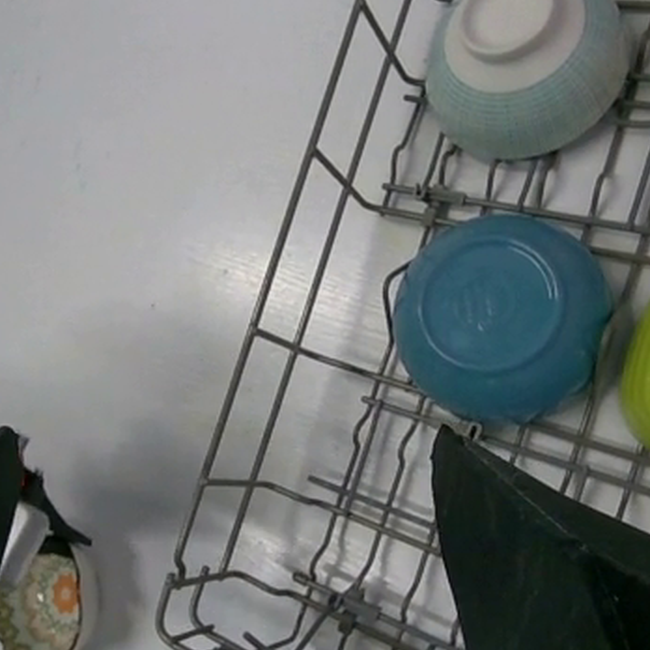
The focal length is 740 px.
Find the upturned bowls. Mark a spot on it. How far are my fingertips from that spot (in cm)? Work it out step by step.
Where the fingertips would meet: pixel (220, 446), depth ≈ 14.9 cm
Upturned bowls: pixel (501, 318), depth ≈ 36.6 cm
Ahead = object depth − fingertip depth = 36.6 − 14.9 = 21.7 cm
Right of the fingertips ≈ 13.2 cm
Down from the fingertips ≈ -3.7 cm
Distance = √(ahead² + right² + down²) = √(21.7² + 13.2² + (-3.7)²) = 25.7 cm
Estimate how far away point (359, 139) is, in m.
0.45
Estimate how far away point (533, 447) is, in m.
0.40
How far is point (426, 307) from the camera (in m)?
0.39
